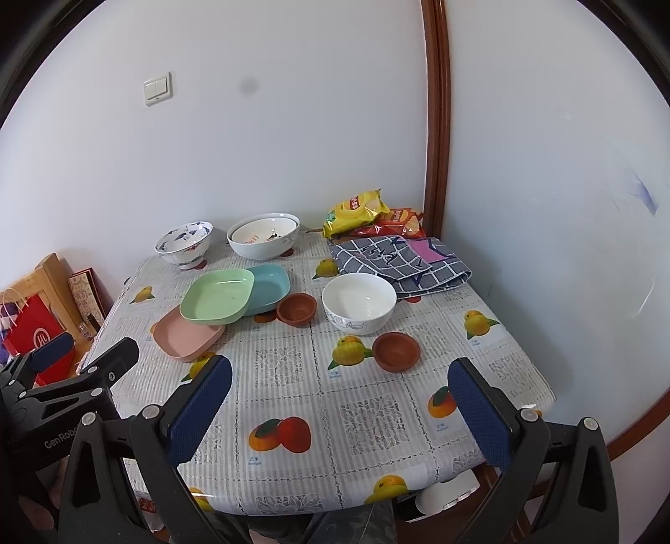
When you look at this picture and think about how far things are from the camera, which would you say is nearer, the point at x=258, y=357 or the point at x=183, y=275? point at x=258, y=357
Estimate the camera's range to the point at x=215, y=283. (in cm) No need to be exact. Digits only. 49
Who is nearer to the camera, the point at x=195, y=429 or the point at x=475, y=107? point at x=195, y=429
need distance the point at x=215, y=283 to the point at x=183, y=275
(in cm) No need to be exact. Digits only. 20
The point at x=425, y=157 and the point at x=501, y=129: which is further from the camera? point at x=425, y=157
